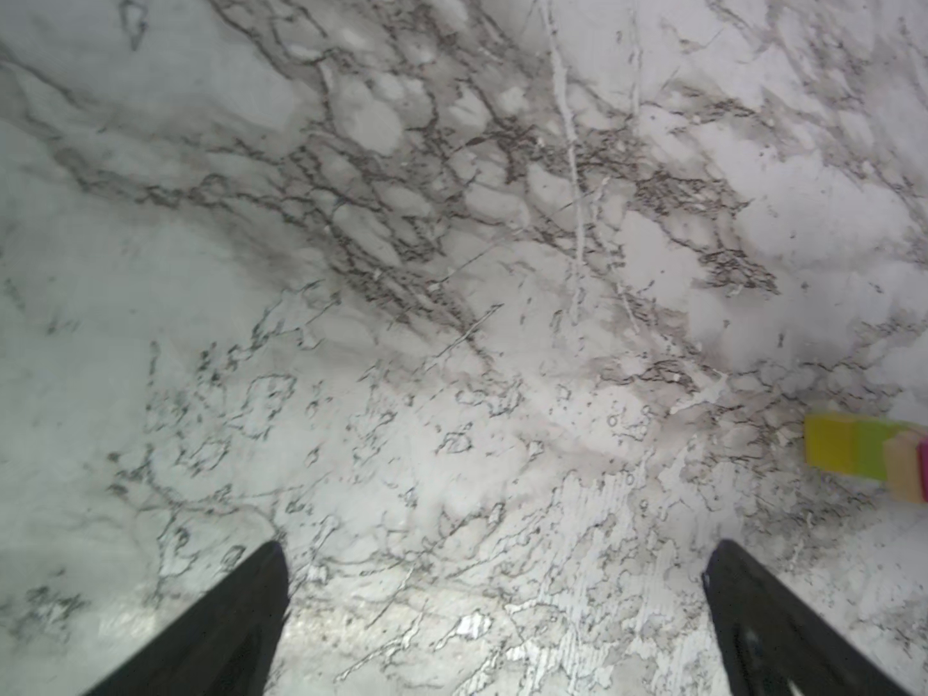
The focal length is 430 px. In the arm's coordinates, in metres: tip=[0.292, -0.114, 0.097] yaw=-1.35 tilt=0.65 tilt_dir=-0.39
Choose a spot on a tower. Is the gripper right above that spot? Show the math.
Tower: pixel (927, 466)
Going straight down, the gripper lands at: (401, 465)
Offset right in the image: about 0.254 m
Offset up in the image: about -0.013 m
Image right, in the arm's axes = (cos(yaw), sin(yaw)) = (cos(-1.35), sin(-1.35)) = (0.219, -0.976)
Image up, in the arm's axes = (-sin(yaw), cos(yaw)) = (0.976, 0.219)
Move = offset right * image right + offset up * image up = 0.254 * (0.219, -0.976) + (-0.013) * (0.976, 0.219) = (0.043, -0.251) m
New position = tip + move = (0.292, -0.114) + (0.043, -0.251) = (0.335, -0.365) m
Distance to move = sqrt(0.043^2 + (-0.251)^2) = 0.255 m
Lined up (within 0.02 m)? 0.255 >= 0.02, so no
